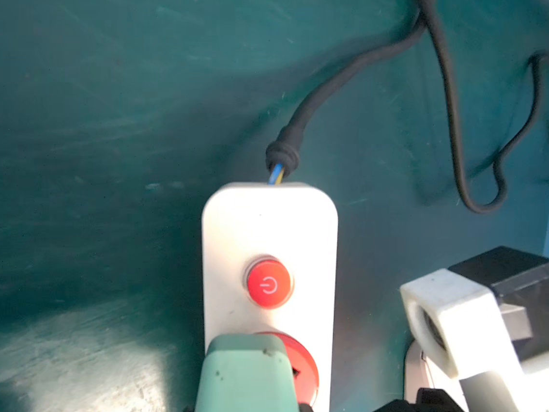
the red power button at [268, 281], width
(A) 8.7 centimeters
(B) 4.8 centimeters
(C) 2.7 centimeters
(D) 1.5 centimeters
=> D
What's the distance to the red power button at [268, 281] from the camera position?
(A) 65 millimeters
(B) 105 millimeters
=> B
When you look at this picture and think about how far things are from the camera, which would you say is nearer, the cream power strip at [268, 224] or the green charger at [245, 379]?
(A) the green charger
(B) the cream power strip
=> A
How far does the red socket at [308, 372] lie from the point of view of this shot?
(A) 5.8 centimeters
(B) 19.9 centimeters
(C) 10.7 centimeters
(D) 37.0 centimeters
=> C
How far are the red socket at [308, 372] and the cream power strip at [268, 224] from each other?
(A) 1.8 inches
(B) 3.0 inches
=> A
